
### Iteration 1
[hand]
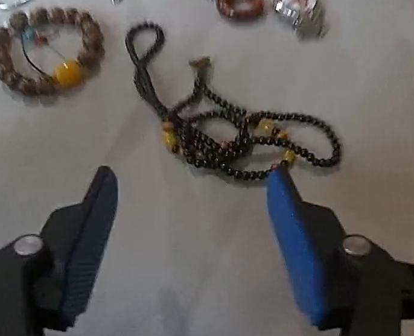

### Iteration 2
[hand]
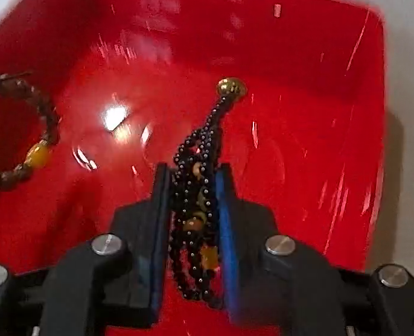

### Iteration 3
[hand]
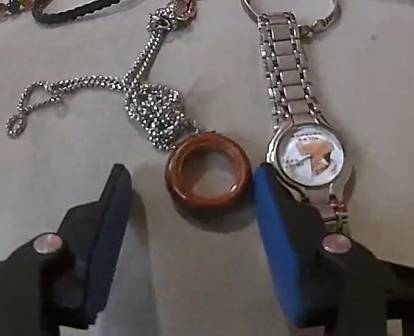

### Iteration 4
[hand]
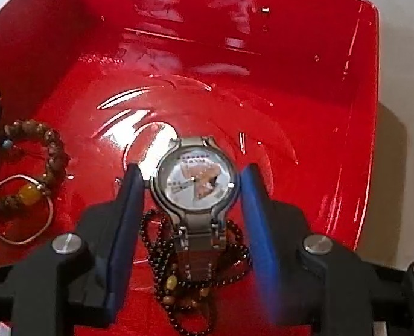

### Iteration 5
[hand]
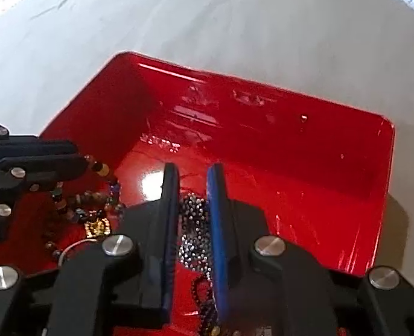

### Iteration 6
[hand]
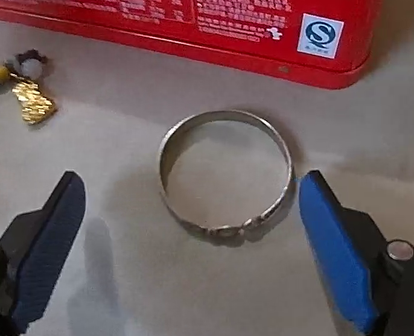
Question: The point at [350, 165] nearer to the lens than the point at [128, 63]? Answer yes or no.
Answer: yes

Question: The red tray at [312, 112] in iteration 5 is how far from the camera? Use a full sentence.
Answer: Measured from the camera, the red tray at [312, 112] in iteration 5 is 28.2 cm away.

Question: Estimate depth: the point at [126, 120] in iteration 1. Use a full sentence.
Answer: The scene depth at the point at [126, 120] in iteration 1 is 18.4 cm.

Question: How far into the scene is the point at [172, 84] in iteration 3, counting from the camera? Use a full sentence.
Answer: From the lens, the point at [172, 84] in iteration 3 is about 14.7 cm away.

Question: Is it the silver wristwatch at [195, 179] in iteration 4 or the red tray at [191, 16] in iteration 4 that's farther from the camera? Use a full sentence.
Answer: Seen from the camera, of the silver wristwatch at [195, 179] in iteration 4 and the red tray at [191, 16] in iteration 4 the further one is the red tray.

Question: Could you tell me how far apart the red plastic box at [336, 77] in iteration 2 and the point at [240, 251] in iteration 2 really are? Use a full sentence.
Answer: The straight-line distance between the red plastic box at [336, 77] in iteration 2 and the point at [240, 251] in iteration 2 is 21.5 cm.

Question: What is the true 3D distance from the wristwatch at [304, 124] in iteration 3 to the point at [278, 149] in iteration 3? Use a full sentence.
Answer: The Euclidean distance from the wristwatch at [304, 124] in iteration 3 to the point at [278, 149] in iteration 3 measures 1.5 cm.

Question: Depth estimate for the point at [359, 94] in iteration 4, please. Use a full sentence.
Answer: Looking through the camera, the point at [359, 94] in iteration 4 is about 20.1 cm away.

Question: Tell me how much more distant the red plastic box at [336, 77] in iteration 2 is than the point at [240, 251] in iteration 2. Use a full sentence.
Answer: The distance from the camera to the red plastic box at [336, 77] in iteration 2 minus the distance to the point at [240, 251] in iteration 2 comes out to 17.7 cm.

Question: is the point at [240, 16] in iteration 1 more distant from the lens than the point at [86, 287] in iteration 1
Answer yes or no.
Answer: yes

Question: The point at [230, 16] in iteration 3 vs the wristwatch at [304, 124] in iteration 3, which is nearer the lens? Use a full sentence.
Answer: Between the point at [230, 16] in iteration 3 and the wristwatch at [304, 124] in iteration 3, the lens is nearest to the wristwatch at [304, 124] in iteration 3.

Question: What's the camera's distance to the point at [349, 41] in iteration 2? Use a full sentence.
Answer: The distance between the camera and the point at [349, 41] in iteration 2 comes out to 23.1 cm.

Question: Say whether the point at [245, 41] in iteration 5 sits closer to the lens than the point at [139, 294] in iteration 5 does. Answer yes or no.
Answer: no

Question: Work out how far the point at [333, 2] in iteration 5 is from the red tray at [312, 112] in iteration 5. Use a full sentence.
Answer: The straight-line distance between the point at [333, 2] in iteration 5 and the red tray at [312, 112] in iteration 5 is 27.9 cm.

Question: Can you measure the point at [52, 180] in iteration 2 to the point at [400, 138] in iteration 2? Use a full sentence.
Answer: The Euclidean distance from the point at [52, 180] in iteration 2 to the point at [400, 138] in iteration 2 measures 24.1 cm.

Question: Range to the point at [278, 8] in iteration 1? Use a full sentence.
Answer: In camera coordinates, the point at [278, 8] in iteration 1 has a depth of 20.9 cm.

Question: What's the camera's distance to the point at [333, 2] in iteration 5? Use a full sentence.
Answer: The depth of the point at [333, 2] in iteration 5 is 46.5 cm.

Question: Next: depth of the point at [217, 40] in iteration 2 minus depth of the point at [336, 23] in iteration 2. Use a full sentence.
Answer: From the viewpoint, the point at [217, 40] in iteration 2 is farther than the point at [336, 23] in iteration 2 by approximately 4.4 cm.

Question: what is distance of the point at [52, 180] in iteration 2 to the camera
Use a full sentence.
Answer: The z-distance from the camera to the point at [52, 180] in iteration 2 is 23.3 cm.

